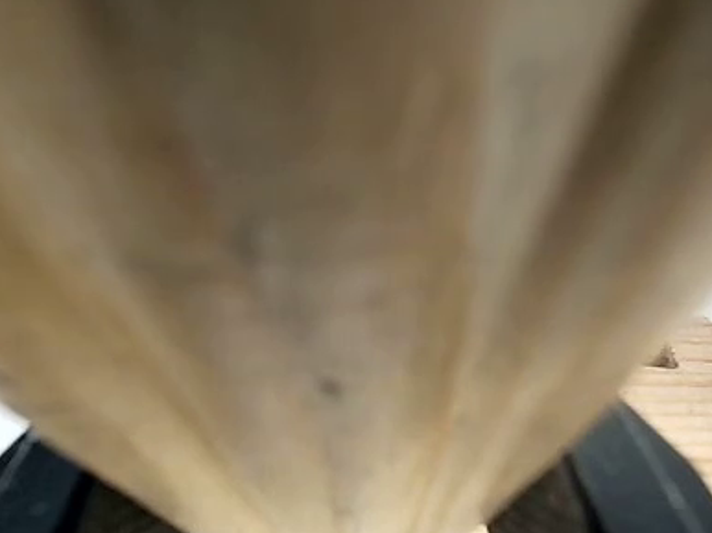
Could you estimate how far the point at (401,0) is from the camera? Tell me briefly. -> The depth of the point at (401,0) is 1.5 inches.
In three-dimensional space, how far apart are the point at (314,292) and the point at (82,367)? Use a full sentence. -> As the crow flies, the point at (314,292) to the point at (82,367) is 1.0 inches.
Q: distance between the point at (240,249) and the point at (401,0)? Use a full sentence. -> The point at (401,0) lies at a distance from the point at (240,249) of about 0.9 inches.
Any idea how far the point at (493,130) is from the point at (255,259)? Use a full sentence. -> The direct distance between the point at (493,130) and the point at (255,259) works out to 0.9 inches.
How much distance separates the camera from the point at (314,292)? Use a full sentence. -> Measured from the camera, the point at (314,292) is 1.9 inches away.
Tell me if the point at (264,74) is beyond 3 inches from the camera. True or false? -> False
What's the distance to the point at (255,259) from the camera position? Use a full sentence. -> The z-distance from the camera to the point at (255,259) is 1.9 inches.
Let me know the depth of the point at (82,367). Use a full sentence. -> Looking through the camera, the point at (82,367) is about 2.2 inches away.
